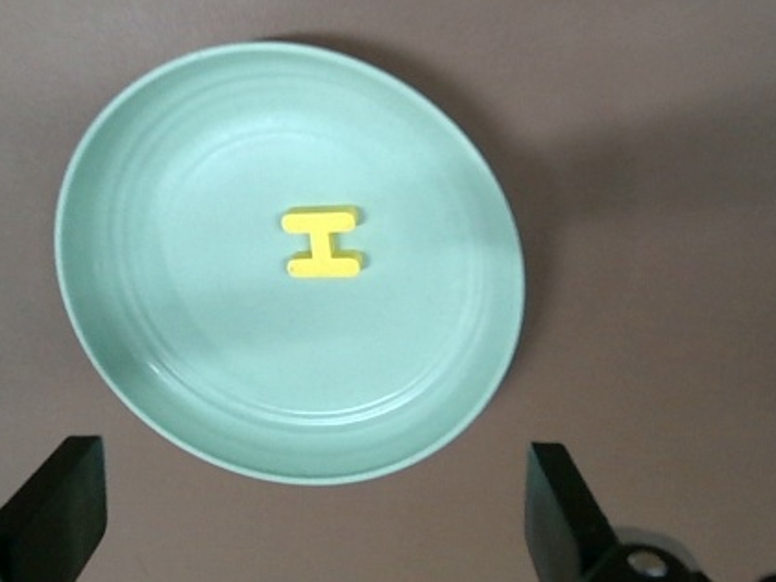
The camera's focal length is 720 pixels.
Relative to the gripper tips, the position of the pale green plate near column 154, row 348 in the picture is higher.
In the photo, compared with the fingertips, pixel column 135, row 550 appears lower.
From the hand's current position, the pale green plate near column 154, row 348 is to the left.
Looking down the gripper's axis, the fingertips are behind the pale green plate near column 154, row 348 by 17 cm.
